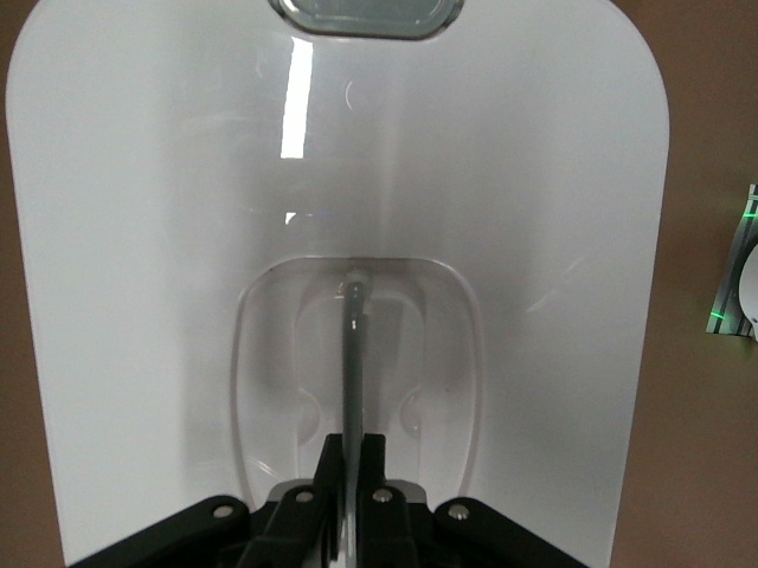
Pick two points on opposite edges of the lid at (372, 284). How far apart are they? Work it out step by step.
Actual size ≈ 25.1 cm
Endpoints: (26, 284), (650, 284)
Apparent size = 650 − 26 = 624 px
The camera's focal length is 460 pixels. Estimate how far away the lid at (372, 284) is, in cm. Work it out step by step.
Depth = focal length × actual size ÷ apparent size = 460 × 25.1 ÷ 624 = 18.5 cm
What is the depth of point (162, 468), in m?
0.19
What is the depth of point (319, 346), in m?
0.20
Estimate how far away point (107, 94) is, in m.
0.16
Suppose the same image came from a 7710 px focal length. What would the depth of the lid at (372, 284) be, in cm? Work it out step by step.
Depth = focal length × actual size ÷ apparent size = 7710 × 25.1 ÷ 624 = 310.1 cm
